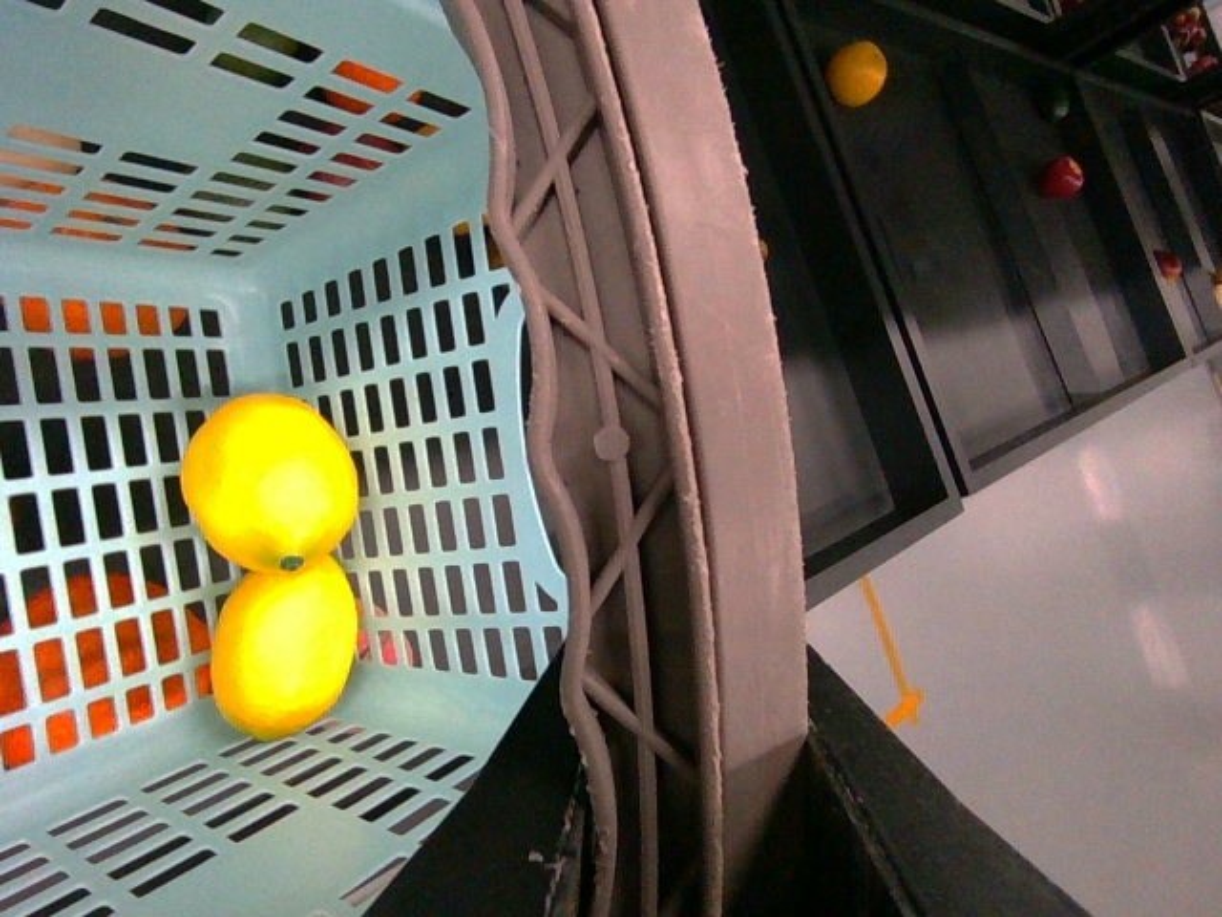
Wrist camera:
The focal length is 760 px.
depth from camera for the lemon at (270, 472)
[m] Maybe 0.284 m.
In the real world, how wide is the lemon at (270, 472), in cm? I'd put it at 5.9 cm.
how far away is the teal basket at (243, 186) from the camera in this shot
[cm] The teal basket at (243, 186) sits about 26.5 cm away.
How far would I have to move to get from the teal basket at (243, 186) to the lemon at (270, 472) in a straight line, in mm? 102 mm
